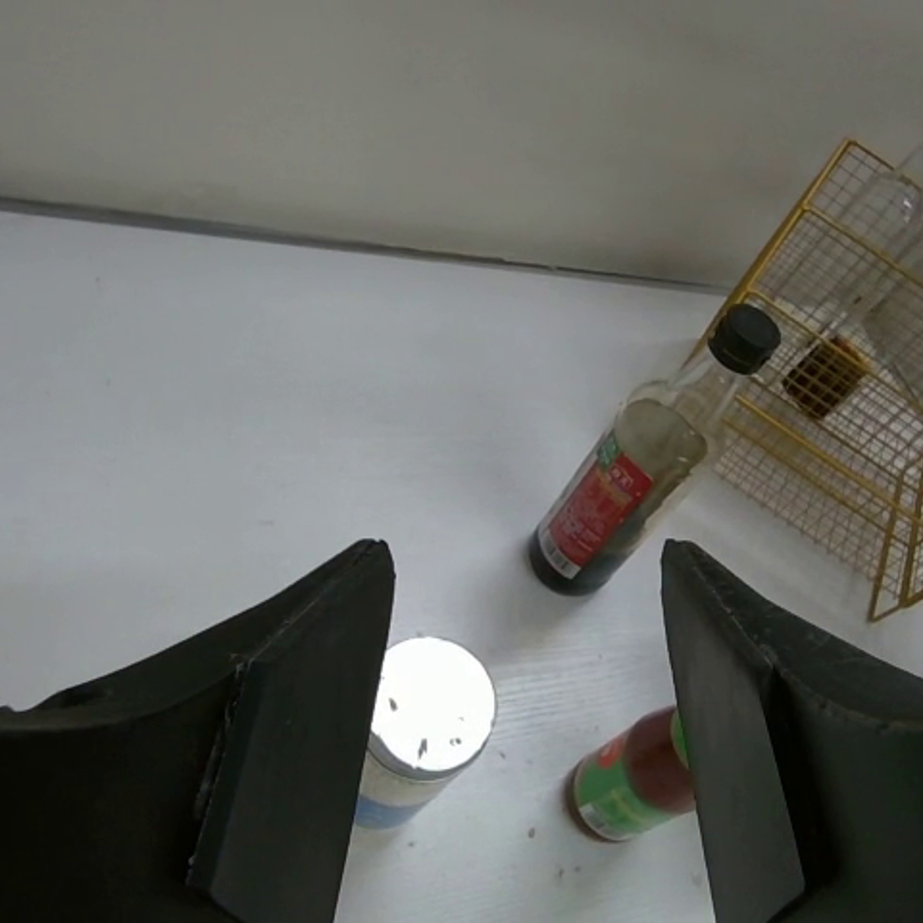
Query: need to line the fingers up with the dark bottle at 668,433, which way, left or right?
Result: right
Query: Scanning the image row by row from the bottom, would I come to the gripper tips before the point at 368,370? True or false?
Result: True.
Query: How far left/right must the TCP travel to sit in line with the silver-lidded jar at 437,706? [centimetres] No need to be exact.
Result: left by 4
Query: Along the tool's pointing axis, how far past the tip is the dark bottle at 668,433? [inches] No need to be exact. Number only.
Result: 8
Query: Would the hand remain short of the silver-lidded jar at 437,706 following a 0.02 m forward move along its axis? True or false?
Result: True.
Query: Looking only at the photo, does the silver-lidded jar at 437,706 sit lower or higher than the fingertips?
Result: Lower.
